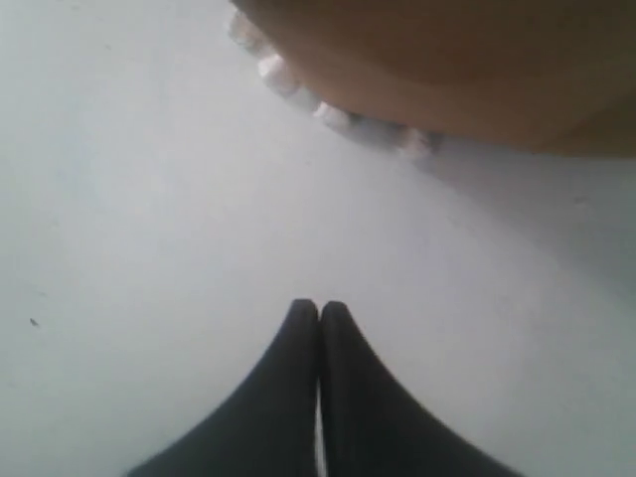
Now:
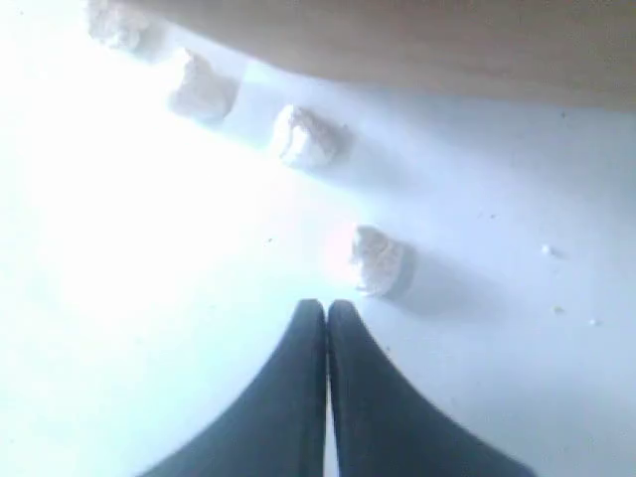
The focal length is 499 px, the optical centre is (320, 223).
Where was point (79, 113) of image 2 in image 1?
[214, 83]
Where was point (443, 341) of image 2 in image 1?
[397, 223]
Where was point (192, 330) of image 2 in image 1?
[262, 204]
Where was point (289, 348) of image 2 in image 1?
on the gripper
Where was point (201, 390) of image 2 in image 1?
[263, 235]
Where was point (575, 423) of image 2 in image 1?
[459, 269]
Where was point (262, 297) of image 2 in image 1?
[303, 191]
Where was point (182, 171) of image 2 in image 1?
[268, 120]
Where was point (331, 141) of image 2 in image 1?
[351, 114]
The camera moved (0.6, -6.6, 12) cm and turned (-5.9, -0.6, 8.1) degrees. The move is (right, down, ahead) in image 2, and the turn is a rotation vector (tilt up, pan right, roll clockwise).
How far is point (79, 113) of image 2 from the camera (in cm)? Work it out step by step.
Same point in image 1: (214, 83)
Lens distortion: small
Corrected for the turn = (214, 83) rotated by (5.9, 0.6, -8.1) degrees = (193, 43)
Parallax in x = 193 - 79 = 114 px
Pixels from centre = 193 - 320 = -127 px
Depth = (focal length * move right - pixels from centre * move ahead) / parallax = (499 * 0.6 - (-127) * 12) / 114 = (299.4 - (-1524)) / 114 = 1823.4 / 114 = 16.0 cm
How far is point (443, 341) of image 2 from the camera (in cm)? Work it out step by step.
Same point in image 1: (397, 223)
Lens distortion: small
Corrected for the turn = (397, 223) rotated by (5.9, 0.6, -8.1) degrees = (398, 160)
Parallax in y = 160 - 341 = -181 px
Pixels from centre = 160 - 223 = -63 px
Depth = (focal length * move down - pixels from centre * move ahead) / parallax = (499 * (-6.6) - (-63) * 12) / (-181) = (-3293.4 - (-756)) / (-181) = -2537.4 / (-181) = 14.0 cm
